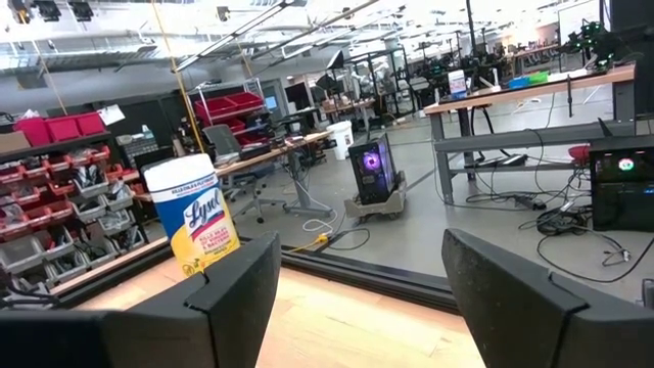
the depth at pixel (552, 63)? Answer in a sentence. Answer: Pixel (552, 63) sits 12.7 feet from the camera.
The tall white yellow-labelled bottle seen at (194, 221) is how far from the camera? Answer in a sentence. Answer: In camera coordinates, the tall white yellow-labelled bottle seen at (194, 221) has a depth of 1.7 feet.
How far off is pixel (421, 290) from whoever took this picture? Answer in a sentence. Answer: Along the camera's viewing axis, pixel (421, 290) is 1.3 feet out.
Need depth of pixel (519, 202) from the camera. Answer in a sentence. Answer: The distance from the camera to pixel (519, 202) comes out to 7.7 feet.
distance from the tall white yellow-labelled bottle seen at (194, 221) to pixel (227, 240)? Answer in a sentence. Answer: The segment joining the tall white yellow-labelled bottle seen at (194, 221) and pixel (227, 240) has a length of 0.2 feet.
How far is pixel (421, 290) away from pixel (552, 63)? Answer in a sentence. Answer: Taking depth into account, pixel (421, 290) and pixel (552, 63) are 15.0 feet apart.
